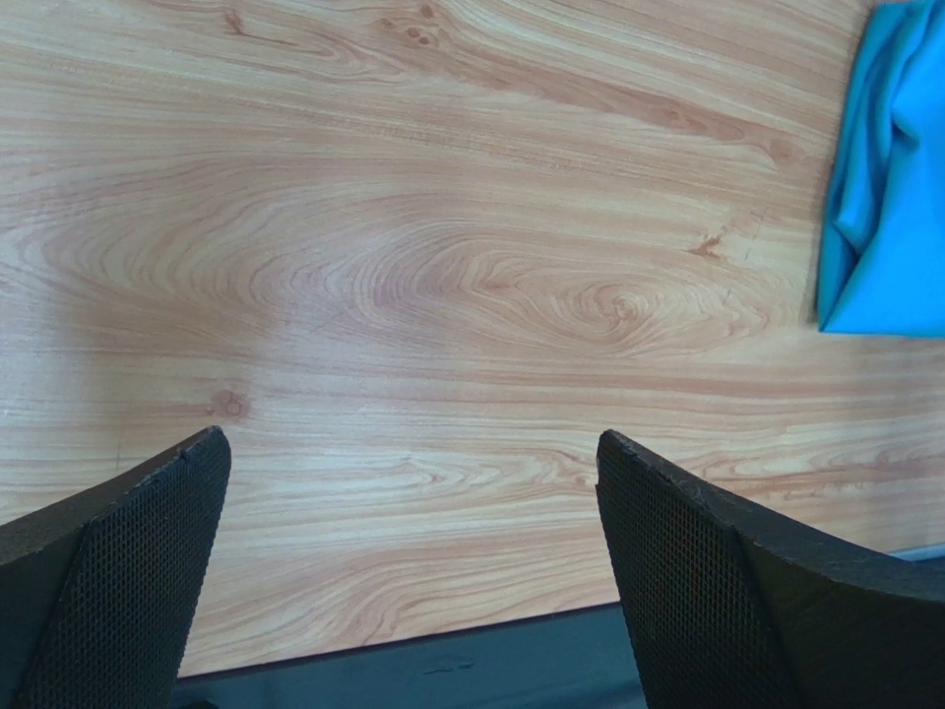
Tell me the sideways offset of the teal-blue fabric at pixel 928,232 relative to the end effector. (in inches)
right by 12.2 in
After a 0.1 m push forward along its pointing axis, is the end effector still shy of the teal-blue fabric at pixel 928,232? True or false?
true
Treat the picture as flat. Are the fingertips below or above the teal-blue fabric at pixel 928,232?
below
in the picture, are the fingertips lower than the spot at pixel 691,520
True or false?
false
